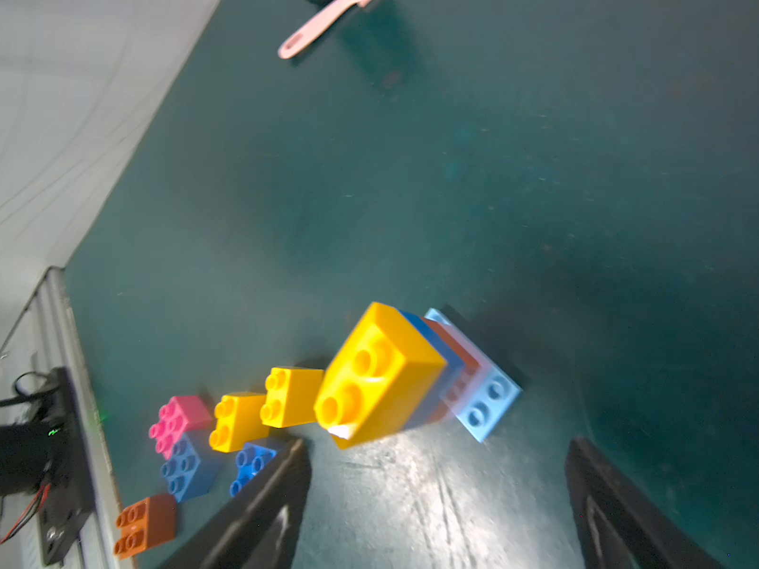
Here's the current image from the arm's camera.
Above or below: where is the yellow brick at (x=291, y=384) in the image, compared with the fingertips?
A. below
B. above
B. above
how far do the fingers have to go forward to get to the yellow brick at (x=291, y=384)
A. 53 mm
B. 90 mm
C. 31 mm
B. 90 mm
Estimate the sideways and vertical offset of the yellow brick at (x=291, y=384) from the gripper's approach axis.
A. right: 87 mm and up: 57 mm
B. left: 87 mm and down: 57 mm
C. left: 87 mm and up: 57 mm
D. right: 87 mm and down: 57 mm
B. left: 87 mm and down: 57 mm
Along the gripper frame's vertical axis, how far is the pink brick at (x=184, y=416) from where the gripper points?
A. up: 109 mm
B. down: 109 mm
B. down: 109 mm
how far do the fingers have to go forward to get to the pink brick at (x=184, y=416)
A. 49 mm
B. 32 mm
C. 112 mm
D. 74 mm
C. 112 mm
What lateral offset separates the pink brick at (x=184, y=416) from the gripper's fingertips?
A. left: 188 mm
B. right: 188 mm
A. left: 188 mm
